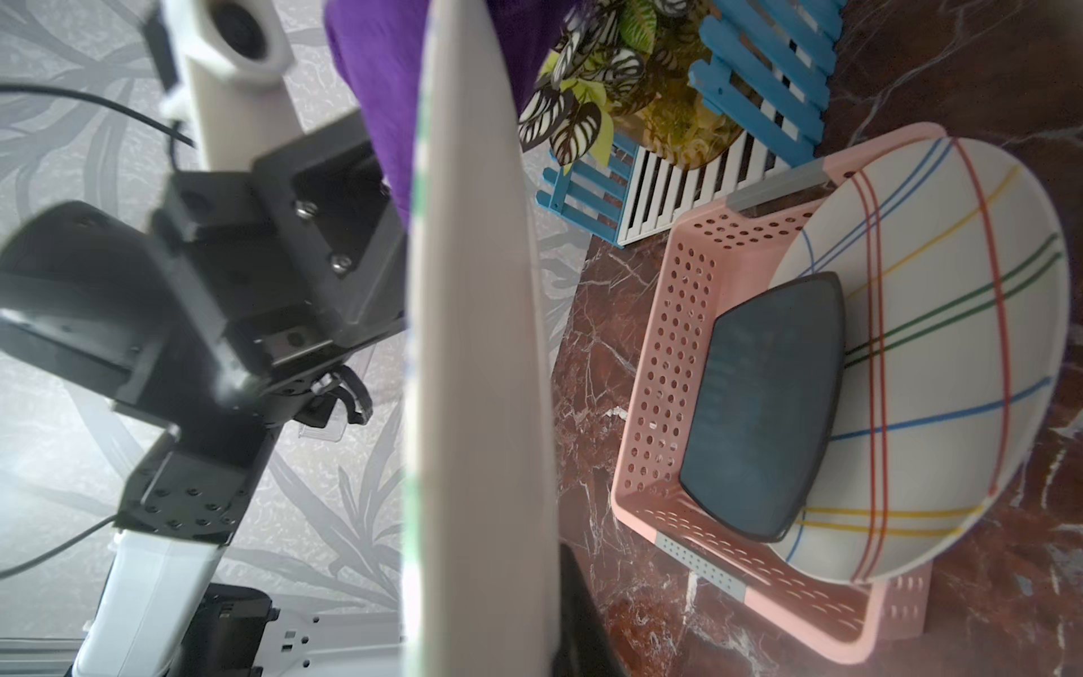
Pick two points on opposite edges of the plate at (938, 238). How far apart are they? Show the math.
True size ≈ 20.9 cm
Edge pixels: (919, 142), (921, 563)
Size in the image = √((921 − 919)² + (563 − 142)²) = 421 px
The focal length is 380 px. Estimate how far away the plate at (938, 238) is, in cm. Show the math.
Depth = focal length × true size / size in the image = 380 × 20.9 / 421 = 18.9 cm
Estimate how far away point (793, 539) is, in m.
0.25
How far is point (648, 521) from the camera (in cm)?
33.8
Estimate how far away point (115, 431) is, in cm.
54.6
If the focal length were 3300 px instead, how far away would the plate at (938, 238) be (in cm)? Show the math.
Depth = focal length × true size / size in the image = 3300 × 20.9 / 421 = 163.8 cm
